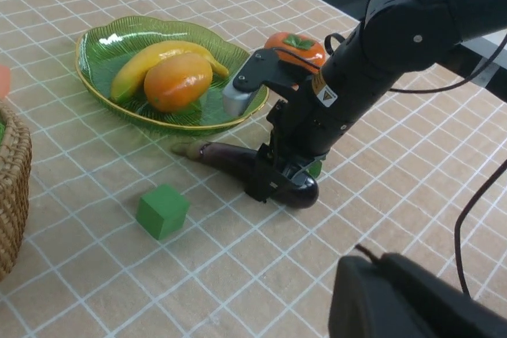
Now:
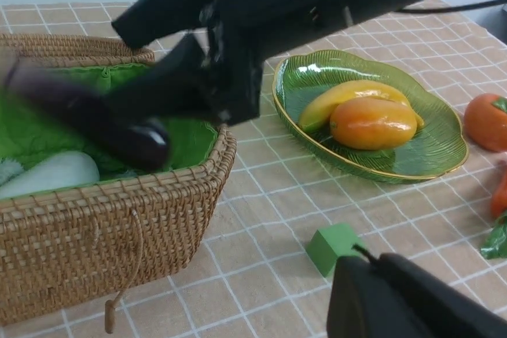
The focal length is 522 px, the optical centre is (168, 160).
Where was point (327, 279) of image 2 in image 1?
[161, 242]
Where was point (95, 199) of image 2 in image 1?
out of view
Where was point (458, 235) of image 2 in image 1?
hidden
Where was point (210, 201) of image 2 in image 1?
[11, 200]
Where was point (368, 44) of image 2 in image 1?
[168, 4]
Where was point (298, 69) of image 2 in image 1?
[100, 41]
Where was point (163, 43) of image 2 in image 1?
out of view
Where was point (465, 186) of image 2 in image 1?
hidden
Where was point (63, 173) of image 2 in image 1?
out of view
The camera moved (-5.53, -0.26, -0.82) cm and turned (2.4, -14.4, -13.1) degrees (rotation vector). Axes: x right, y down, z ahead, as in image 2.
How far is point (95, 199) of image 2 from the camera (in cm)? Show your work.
Same point in image 1: out of view, so can't triangulate
Depth ≈ 35.1 cm
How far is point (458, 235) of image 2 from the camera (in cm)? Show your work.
Same point in image 1: hidden, so can't triangulate
Depth ≈ 58.9 cm
